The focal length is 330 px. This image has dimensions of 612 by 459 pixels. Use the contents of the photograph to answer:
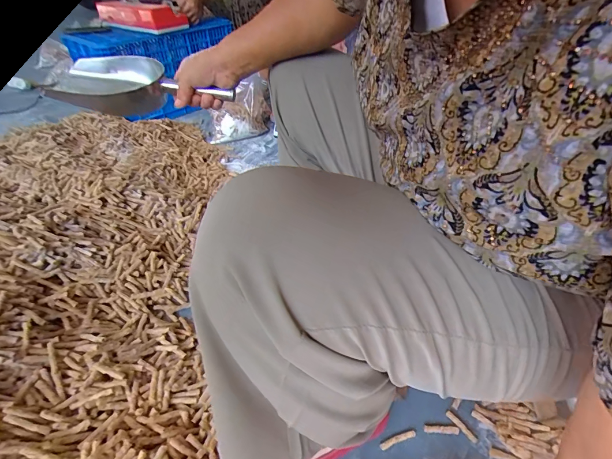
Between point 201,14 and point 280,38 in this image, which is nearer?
point 280,38

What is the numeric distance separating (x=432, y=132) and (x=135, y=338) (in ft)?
1.963

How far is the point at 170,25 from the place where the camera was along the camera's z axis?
1263 millimetres

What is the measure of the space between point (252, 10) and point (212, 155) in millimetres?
680

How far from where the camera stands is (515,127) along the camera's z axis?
135 millimetres

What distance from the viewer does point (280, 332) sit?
0.546 ft

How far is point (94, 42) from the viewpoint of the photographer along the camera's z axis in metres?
1.133

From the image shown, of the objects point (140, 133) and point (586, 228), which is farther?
point (140, 133)

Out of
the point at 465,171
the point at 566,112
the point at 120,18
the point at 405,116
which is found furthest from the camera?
the point at 120,18

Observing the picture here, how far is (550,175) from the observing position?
0.130 meters

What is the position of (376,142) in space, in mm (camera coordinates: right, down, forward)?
(98, -120, 458)

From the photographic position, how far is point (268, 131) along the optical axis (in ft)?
4.160

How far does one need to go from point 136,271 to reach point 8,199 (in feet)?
1.294

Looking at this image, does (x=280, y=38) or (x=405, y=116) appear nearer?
(x=405, y=116)

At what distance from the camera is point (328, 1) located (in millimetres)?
404

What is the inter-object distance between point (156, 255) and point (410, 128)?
63.2 cm

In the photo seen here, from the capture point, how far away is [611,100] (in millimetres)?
106

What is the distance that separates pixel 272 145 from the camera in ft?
3.930

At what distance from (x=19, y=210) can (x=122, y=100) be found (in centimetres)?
40.8

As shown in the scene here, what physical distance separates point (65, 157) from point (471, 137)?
3.466 feet

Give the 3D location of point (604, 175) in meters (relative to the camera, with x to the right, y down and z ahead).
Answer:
(0.104, -0.019, 0.115)

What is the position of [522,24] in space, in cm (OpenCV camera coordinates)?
(8.0, -7.6, 12.2)

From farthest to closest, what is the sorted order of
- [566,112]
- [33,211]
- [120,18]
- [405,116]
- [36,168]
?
[120,18] > [36,168] > [33,211] > [405,116] > [566,112]
